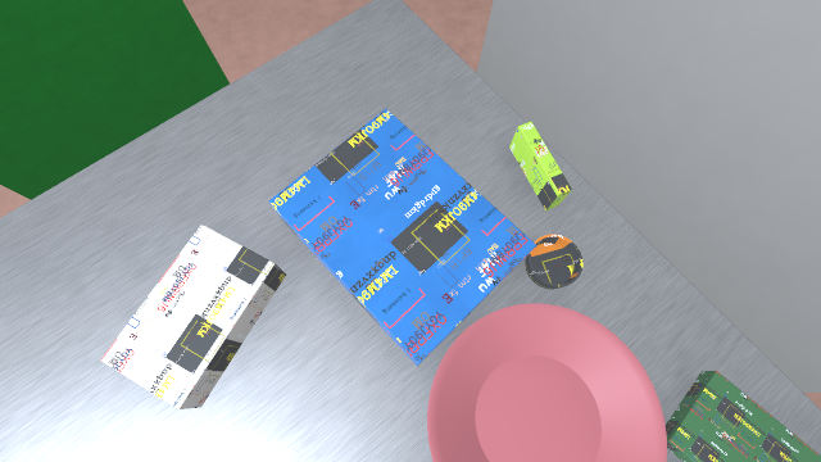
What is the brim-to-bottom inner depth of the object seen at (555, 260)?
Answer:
approximately 19 mm
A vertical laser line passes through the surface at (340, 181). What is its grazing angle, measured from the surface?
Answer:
approximately 90 degrees
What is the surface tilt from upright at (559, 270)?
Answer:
approximately 90 degrees
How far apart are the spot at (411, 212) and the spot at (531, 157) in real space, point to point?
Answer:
approximately 166 mm
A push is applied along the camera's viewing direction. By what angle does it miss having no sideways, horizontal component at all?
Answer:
approximately 20 degrees
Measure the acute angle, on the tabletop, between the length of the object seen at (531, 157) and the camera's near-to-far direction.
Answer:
approximately 26 degrees
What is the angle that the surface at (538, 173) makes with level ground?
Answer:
approximately 89 degrees
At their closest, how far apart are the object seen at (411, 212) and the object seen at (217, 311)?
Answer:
approximately 39 mm
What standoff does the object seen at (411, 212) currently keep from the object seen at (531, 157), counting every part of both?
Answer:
approximately 68 mm
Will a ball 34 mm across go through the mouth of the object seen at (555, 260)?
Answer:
yes
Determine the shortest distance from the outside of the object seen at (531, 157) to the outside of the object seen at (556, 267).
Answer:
approximately 39 mm
